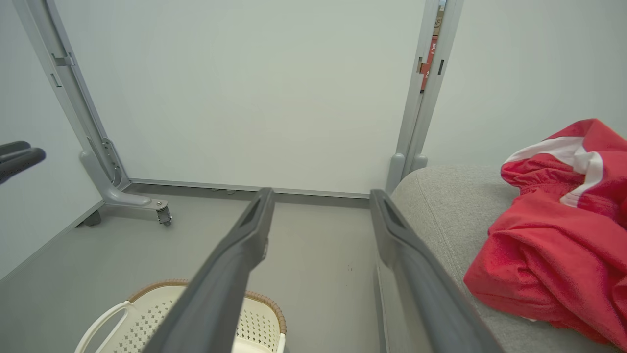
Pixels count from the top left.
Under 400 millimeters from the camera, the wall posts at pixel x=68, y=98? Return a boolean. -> false
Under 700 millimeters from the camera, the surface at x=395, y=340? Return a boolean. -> true
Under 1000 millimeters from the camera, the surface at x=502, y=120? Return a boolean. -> true
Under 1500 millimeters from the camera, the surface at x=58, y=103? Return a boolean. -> true
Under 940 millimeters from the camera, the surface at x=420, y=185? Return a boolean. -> true
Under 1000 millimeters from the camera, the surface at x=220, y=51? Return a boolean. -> true
